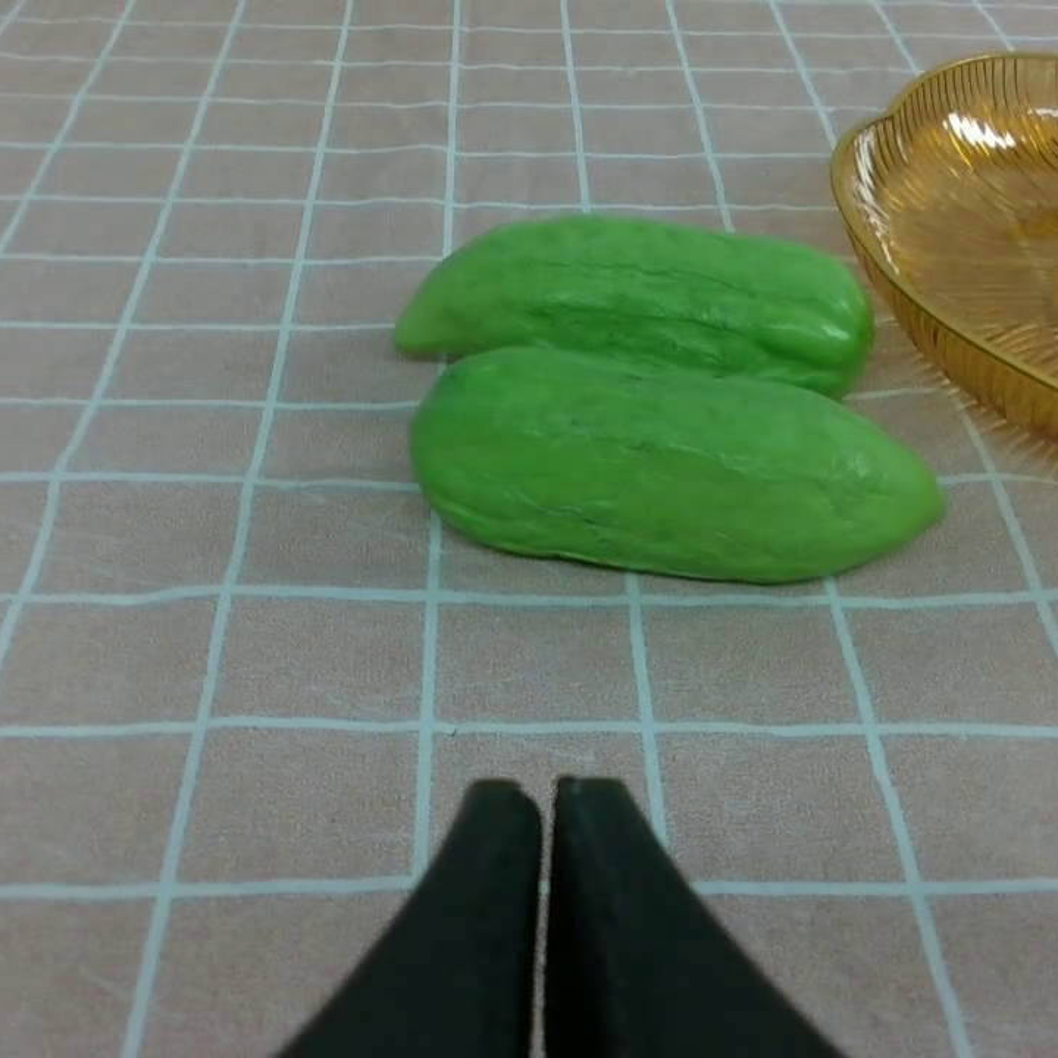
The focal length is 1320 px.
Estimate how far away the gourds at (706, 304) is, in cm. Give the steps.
Actual span ≈ 12.1 cm
Opposite edges: (425, 279), (871, 320)
Apparent span = sqrt((871 - 425)^2 + (320 - 279)^2) = 448 px
Distance from the camera = focal length * actual span / apparent span = 1320 * 12.1 / 448 = 35.7 cm
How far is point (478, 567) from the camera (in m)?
0.319
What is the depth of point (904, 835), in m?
0.263
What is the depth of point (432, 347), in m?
0.373
